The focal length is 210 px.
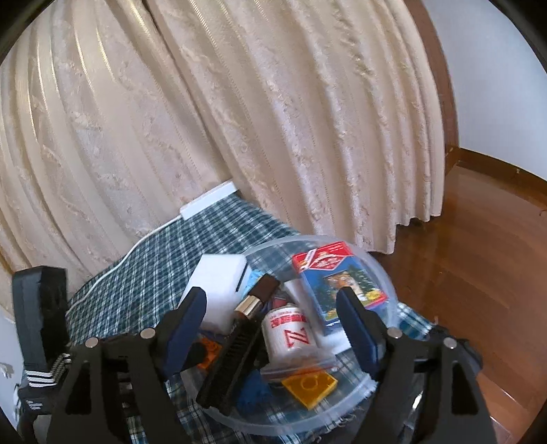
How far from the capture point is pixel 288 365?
5.28 inches

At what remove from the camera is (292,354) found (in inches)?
5.20

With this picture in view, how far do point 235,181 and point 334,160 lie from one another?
1.126 ft

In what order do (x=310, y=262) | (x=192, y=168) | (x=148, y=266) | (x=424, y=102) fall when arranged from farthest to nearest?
(x=424, y=102) > (x=192, y=168) > (x=148, y=266) > (x=310, y=262)

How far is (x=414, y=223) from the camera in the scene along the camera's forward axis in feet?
3.915

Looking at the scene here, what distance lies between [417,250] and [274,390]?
1211 millimetres

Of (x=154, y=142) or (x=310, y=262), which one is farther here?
(x=154, y=142)

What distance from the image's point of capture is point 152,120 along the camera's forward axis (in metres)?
0.450

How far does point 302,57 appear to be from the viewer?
1.612ft

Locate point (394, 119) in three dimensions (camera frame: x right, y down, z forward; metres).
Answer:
(0.547, -0.472, 0.772)

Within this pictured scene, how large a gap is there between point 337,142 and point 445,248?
952 mm

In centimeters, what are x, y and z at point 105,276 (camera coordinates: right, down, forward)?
(-50.6, 15.8, 48.0)

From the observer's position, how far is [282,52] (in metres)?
0.492

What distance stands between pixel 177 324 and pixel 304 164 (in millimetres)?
557

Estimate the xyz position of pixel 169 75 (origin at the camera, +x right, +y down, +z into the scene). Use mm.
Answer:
(-256, -372, 394)

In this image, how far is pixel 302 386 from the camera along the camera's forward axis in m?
0.127

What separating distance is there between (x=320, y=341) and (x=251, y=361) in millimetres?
59

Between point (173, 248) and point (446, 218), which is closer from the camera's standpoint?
point (173, 248)

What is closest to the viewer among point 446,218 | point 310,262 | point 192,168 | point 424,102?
point 310,262

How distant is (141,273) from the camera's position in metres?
0.418

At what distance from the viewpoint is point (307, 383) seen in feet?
0.423

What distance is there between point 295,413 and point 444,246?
51.08 inches
